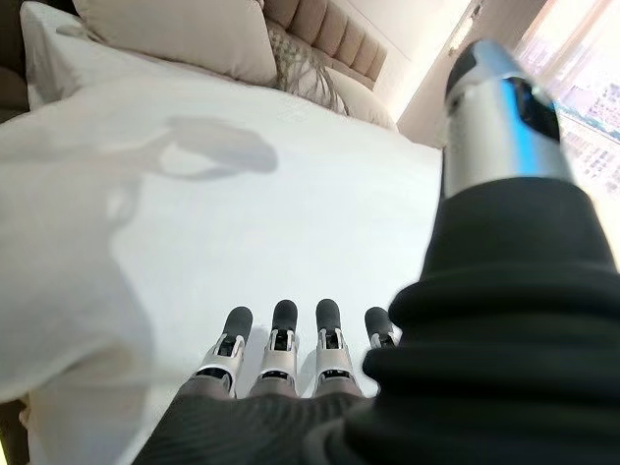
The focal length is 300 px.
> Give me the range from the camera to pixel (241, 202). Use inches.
About 11.1 inches
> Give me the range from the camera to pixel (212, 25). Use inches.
About 33.0 inches
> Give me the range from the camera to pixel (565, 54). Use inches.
About 75.4 inches
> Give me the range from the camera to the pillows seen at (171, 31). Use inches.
About 29.1 inches
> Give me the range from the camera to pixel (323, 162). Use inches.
About 16.1 inches
